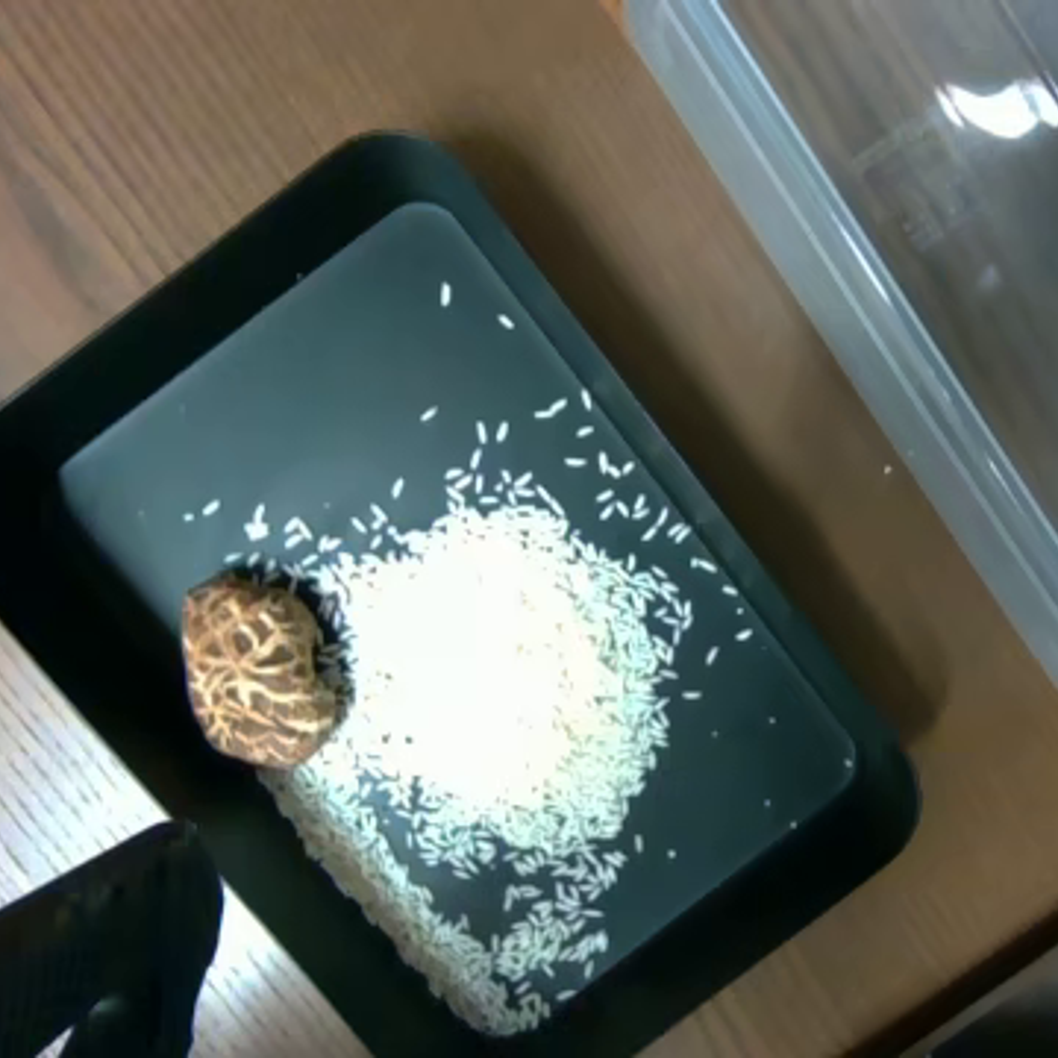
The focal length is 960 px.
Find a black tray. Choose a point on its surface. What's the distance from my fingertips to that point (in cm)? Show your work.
Where the fingertips would meet: at (661, 868), depth ~ 9.5 cm
Black tray: at (80, 480), depth ~ 31.2 cm
Ahead = object depth - fingertip depth = 31.2 - 9.5 = 21.7 cm
Right of the fingertips ~ -19.4 cm
Down from the fingertips ~ -5.0 cm
Distance = sqrt(ahead**2 + right**2 + down**2) = sqrt(21.7**2 + (-19.4)**2 + (-5.0)**2) = 29.5 cm
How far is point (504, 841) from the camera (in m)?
0.329
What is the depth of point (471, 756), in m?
0.326
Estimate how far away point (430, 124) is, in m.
0.312
